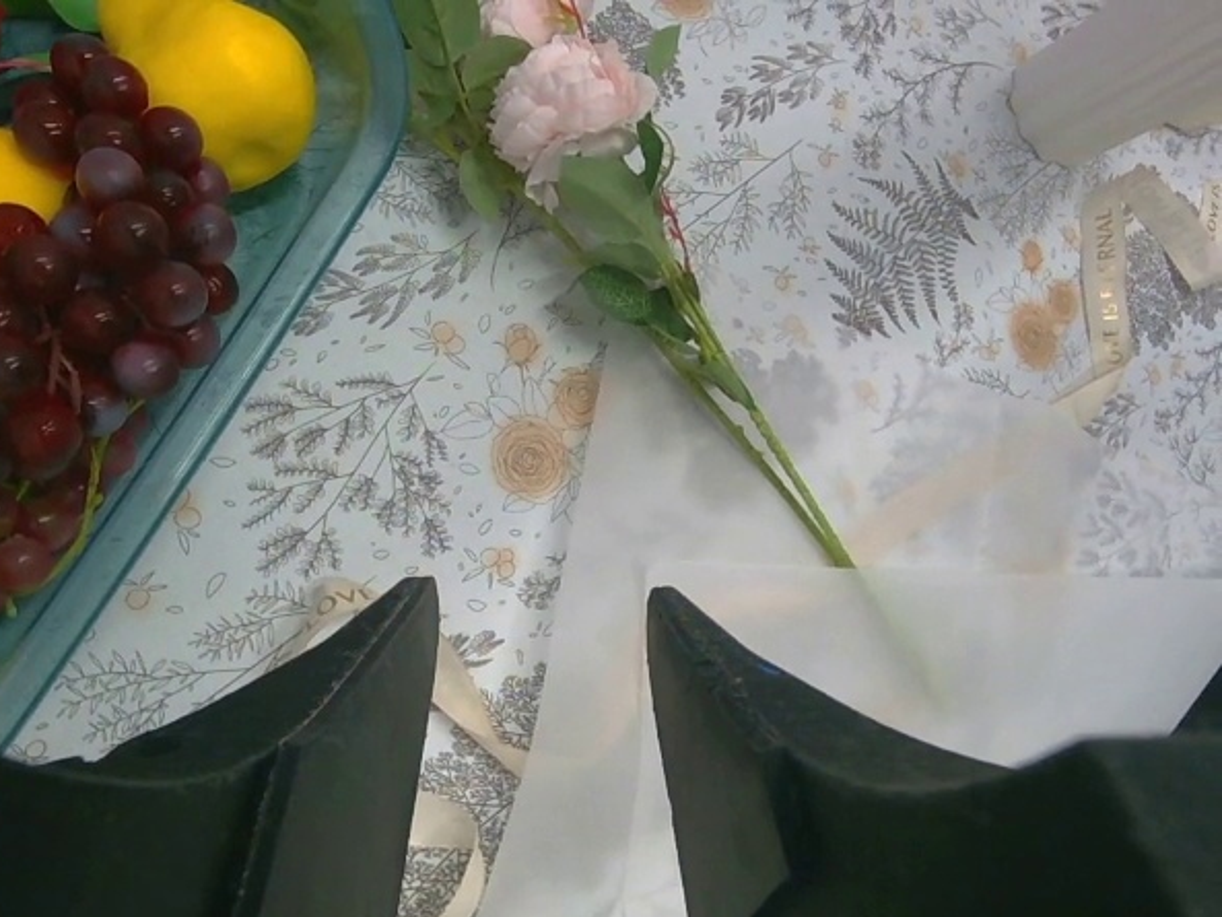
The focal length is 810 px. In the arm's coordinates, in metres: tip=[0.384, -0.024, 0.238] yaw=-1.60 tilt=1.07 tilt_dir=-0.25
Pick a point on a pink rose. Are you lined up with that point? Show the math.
Pink rose: at (573, 102)
Going straight down, the gripper lands at: (358, 611)
Gap right in the picture ≈ 0.064 m
Gap up in the picture ≈ 0.205 m
Picture right, in the arm's axes = (cos(yaw), sin(yaw)) = (cos(-1.60), sin(-1.60)) = (-0.029, -1.000)
Picture up, in the arm's axes = (-sin(yaw), cos(yaw)) = (1.000, -0.029)
Move = gap right × picture right + gap up × picture up = 0.064 × (-0.029, -1.000) + 0.205 × (1.000, -0.029) = (0.203, -0.070) m
Goal = tip + move = (0.384, -0.024) + (0.203, -0.070) = (0.587, -0.094) m
Length of the move = √(0.203² + (-0.070)²) = 0.215 m
Lined up (within 0.02 m)? 0.215 ≥ 0.02, so no
